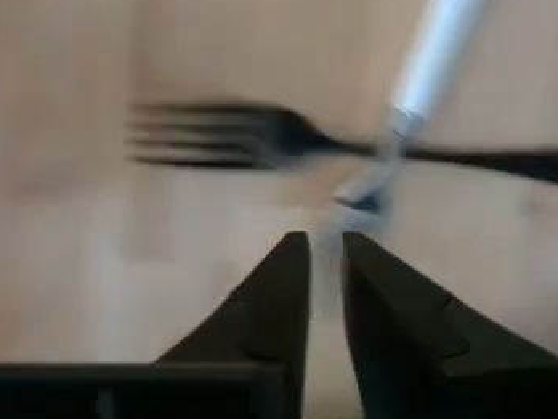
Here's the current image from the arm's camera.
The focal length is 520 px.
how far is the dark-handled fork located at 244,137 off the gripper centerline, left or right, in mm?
left: 24 mm

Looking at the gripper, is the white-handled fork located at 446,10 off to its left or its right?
right

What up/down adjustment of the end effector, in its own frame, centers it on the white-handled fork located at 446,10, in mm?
up: 44 mm

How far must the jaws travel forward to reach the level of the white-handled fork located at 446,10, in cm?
about 11 cm

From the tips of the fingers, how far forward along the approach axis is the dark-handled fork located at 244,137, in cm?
about 9 cm

